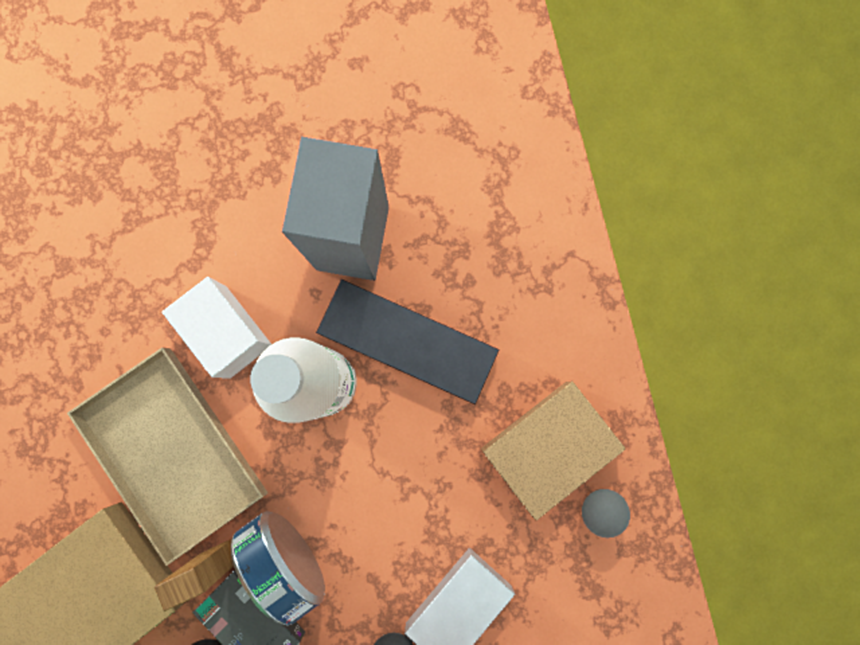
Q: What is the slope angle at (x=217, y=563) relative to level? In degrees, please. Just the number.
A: 90
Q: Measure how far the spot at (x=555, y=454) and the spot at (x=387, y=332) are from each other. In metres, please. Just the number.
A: 0.18
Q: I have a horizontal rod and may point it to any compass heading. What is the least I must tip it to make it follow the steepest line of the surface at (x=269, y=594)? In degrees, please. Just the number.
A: 12
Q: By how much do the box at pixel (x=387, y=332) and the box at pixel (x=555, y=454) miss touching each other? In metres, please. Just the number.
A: 0.03
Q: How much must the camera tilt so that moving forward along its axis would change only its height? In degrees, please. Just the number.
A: 6
